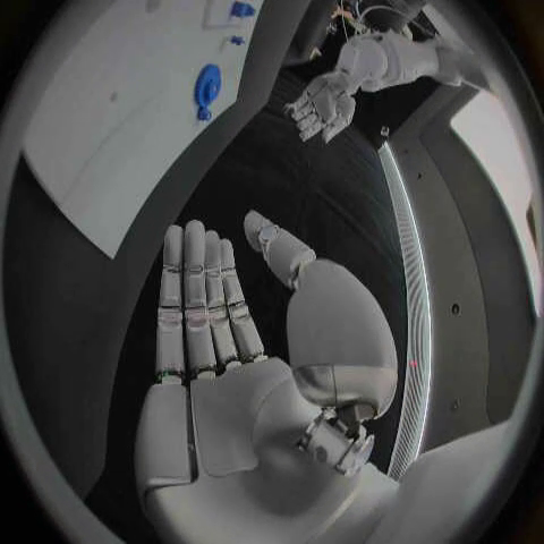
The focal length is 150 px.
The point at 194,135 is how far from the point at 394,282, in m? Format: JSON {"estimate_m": 1.500}
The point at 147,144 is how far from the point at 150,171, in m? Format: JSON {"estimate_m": 0.036}
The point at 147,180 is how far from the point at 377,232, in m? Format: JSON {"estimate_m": 1.516}
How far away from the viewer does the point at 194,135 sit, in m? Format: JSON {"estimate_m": 0.221}
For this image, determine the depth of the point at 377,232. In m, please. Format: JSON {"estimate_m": 1.135}
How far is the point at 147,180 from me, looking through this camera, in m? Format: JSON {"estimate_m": 0.161}
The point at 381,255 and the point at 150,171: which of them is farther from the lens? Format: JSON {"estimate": "point at 381,255"}
